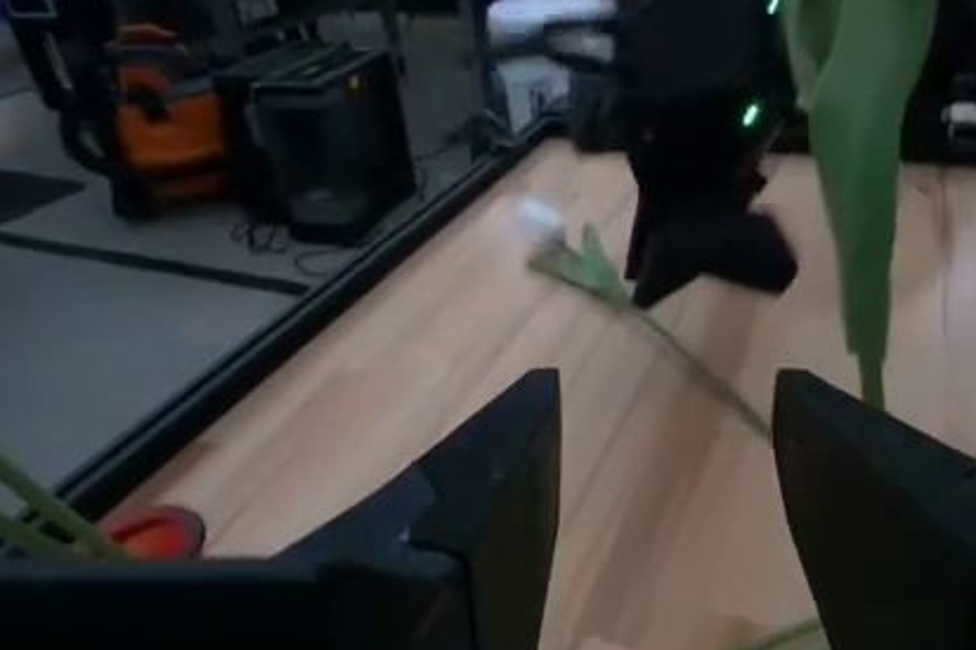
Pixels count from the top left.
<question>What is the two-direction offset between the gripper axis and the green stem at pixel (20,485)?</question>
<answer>left: 15.8 centimetres, down: 5.9 centimetres</answer>
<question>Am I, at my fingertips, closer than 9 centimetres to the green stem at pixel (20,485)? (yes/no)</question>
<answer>no</answer>
